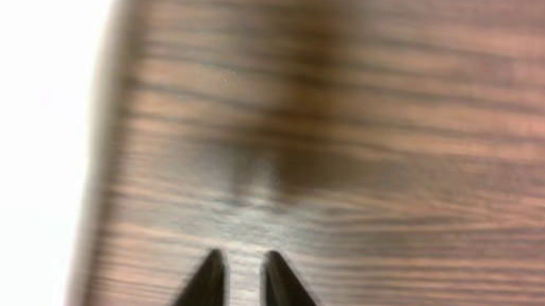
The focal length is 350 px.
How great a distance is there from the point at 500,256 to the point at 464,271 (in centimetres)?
1.2

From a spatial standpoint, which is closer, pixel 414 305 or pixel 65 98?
pixel 65 98

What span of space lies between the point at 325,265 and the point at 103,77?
0.093 m

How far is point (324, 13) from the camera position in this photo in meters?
0.088

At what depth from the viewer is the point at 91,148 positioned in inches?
4.12

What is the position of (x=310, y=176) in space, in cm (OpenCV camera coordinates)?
(1.1, 0.7, 10.7)

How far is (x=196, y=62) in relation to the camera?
0.094 m

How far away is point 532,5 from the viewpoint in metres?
0.087

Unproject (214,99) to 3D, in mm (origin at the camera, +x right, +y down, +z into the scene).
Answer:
(-17, -15, 98)

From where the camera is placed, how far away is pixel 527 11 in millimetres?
88

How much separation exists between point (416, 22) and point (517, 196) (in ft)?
0.199

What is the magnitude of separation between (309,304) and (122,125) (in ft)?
0.239

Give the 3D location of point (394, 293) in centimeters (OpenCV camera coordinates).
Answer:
(4.1, 4.8, 12.4)

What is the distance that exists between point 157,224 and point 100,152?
31 millimetres

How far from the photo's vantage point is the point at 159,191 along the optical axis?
0.361ft

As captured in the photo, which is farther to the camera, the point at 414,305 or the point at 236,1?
the point at 414,305

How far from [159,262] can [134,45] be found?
75 millimetres

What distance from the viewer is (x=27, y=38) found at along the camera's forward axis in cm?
9.2

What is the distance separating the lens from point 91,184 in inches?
4.32

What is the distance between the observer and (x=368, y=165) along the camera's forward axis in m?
0.105
